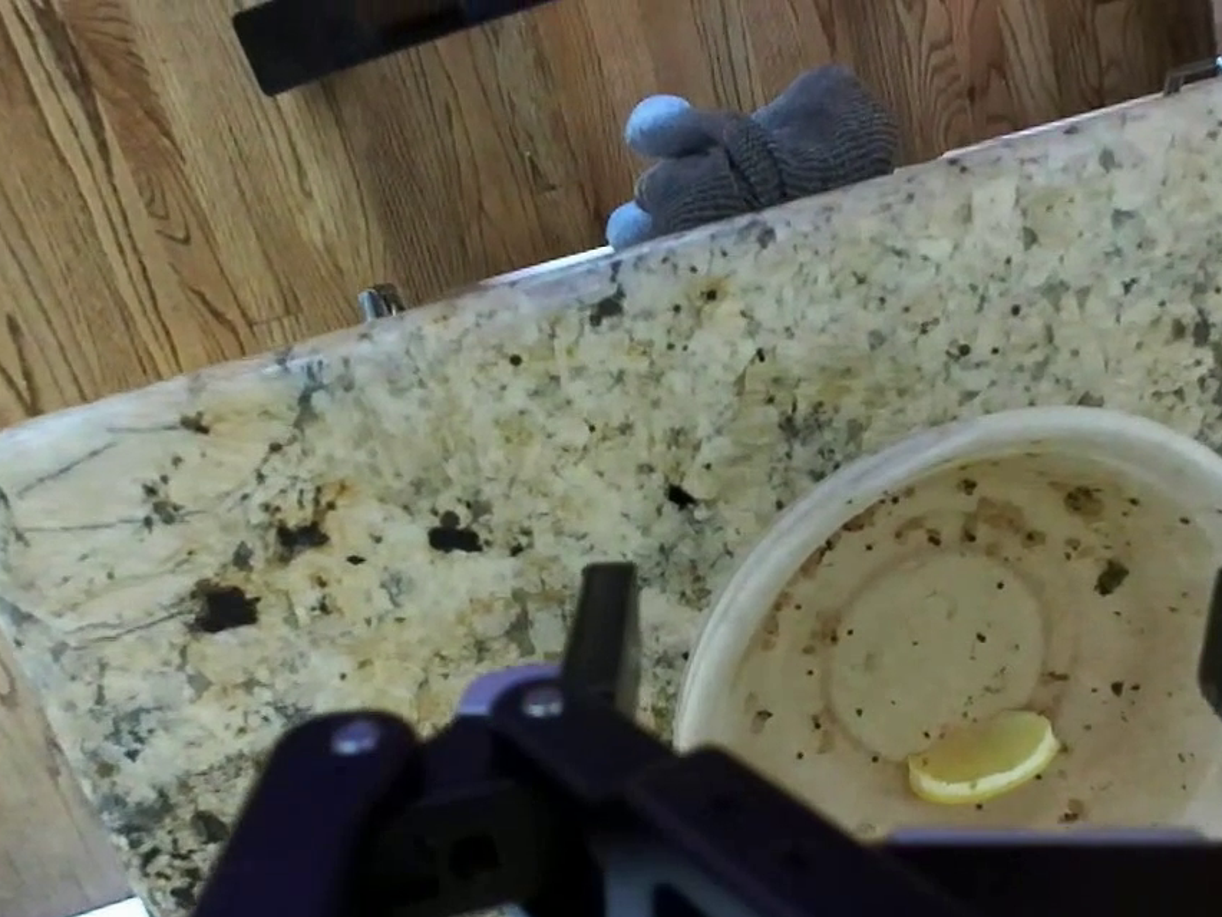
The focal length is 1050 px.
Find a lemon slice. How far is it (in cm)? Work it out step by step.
Pixel: (988, 758)
Opposite edges: (912, 787), (1054, 734)
Span in pixels = √((1054 - 912)² + (787 - 734)²) = 152 px
True span ≈ 5.5 cm
Depth = focal length × true span / span in pixels = 1050 × 5.5 / 152 = 38.0 cm
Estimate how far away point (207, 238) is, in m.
1.19
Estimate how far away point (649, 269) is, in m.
0.35
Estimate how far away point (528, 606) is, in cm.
36.8
